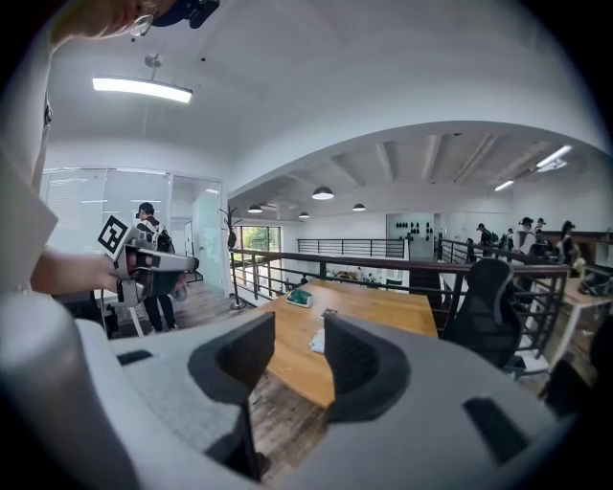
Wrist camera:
[request] Which one is more distant from the lens: the point at (397, 264) or the wet wipes pack at (315, 340)?
[reply] The point at (397, 264)
[request] Depth reading at the point at (170, 209)? Round it.
[reply] 1.8 metres
[request] What is the depth value of the point at (275, 209)? Round it.
[reply] 5.9 metres
